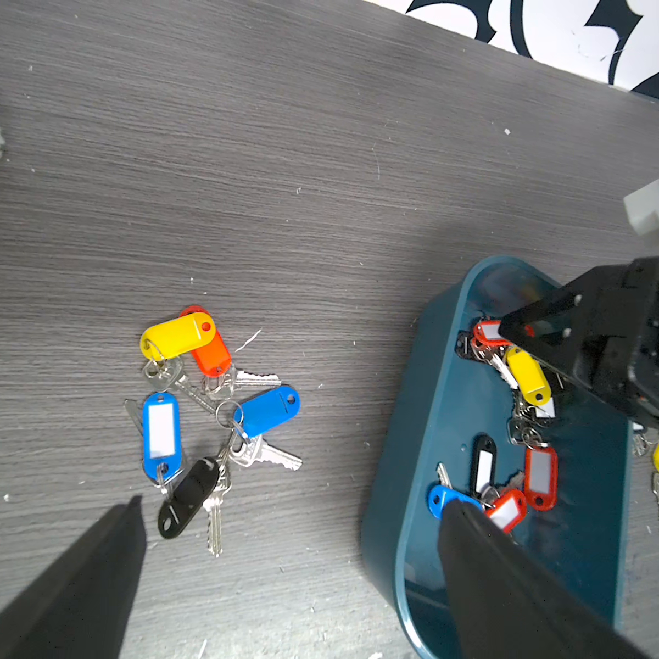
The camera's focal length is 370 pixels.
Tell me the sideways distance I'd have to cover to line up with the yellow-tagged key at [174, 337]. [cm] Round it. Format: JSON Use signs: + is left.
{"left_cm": 7}

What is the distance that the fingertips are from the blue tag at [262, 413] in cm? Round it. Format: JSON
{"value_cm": 16}

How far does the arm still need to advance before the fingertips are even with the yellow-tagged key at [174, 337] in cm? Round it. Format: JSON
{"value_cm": 15}

